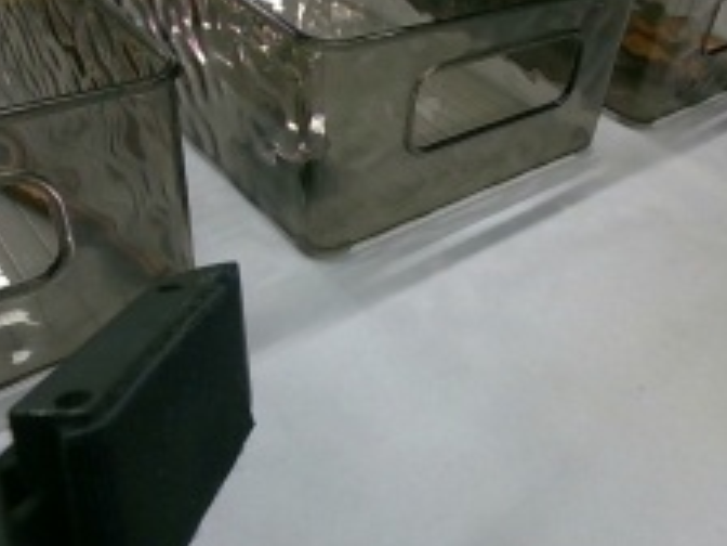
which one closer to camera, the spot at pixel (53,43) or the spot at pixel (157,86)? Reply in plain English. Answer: The nearer to the camera, of the spot at pixel (53,43) and the spot at pixel (157,86), is the spot at pixel (157,86).
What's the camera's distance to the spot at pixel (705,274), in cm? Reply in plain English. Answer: In camera coordinates, the spot at pixel (705,274) has a depth of 24.3 centimeters.
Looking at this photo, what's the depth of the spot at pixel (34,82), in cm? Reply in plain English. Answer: From where the picture was taken, the spot at pixel (34,82) is about 28.7 centimeters away.
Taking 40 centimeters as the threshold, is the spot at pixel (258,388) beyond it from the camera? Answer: no
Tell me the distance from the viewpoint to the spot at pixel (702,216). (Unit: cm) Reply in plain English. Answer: The depth of the spot at pixel (702,216) is 27.2 centimeters.
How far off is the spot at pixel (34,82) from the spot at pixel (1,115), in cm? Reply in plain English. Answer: The straight-line distance between the spot at pixel (1,115) and the spot at pixel (34,82) is 15.1 centimeters.
